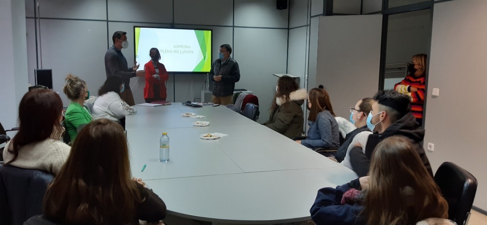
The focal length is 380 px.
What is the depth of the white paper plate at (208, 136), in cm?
337.1
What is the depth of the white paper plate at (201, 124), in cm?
409.4
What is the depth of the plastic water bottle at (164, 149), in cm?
265.8
